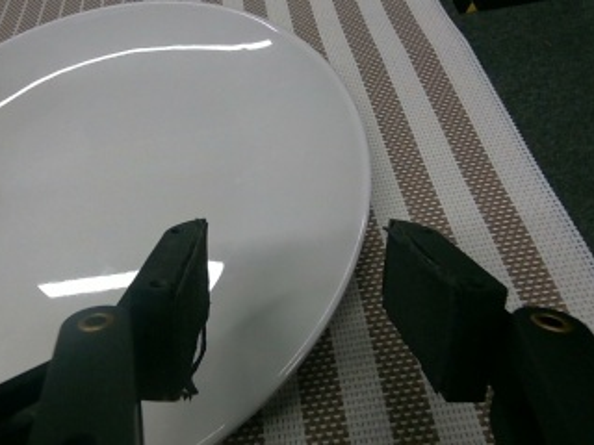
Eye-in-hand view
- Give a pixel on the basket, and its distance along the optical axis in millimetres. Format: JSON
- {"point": null, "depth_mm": null}
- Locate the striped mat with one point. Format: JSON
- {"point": [461, 130]}
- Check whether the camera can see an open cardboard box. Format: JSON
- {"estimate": false}
